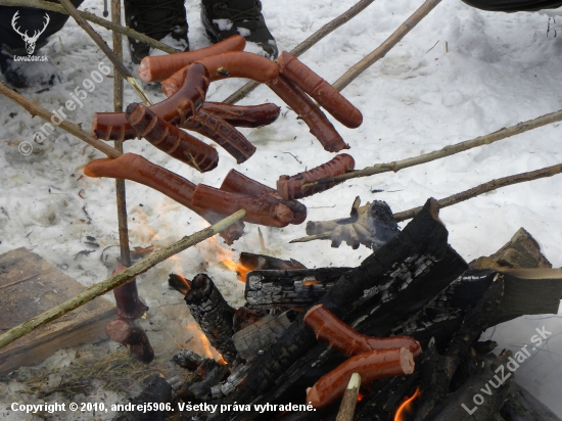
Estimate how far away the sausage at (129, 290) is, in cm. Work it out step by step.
Endpoints: (116, 266), (139, 317)
Real size: about 28.5 cm
Size in the image = sqrt((139 - 116)^2 + (317 - 266)^2) = 56 px
Focal length: about 560 px
Distance = focal length * real size / size in the image = 560 * 28.5 / 56 = 285.0 cm
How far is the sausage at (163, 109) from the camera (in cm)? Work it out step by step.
Endpoints: (93, 133), (209, 74)
Real size: about 42.1 cm
Size in the image = sqrt((209 - 93)^2 + (133 - 74)^2) = 130 px
Distance = focal length * real size / size in the image = 560 * 42.1 / 130 = 181.4 cm
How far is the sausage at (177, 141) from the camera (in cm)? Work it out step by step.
Endpoints: (125, 110), (216, 166)
Real size: about 35.3 cm
Size in the image = sqrt((216 - 125)^2 + (166 - 110)^2) = 107 px
Distance = focal length * real size / size in the image = 560 * 35.3 / 107 = 184.7 cm
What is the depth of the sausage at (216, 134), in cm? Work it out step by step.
Endpoints: (191, 117), (252, 155)
Real size: about 29.1 cm
Size in the image = sqrt((252 - 191)^2 + (155 - 117)^2) = 72 px
Distance = focal length * real size / size in the image = 560 * 29.1 / 72 = 226.3 cm
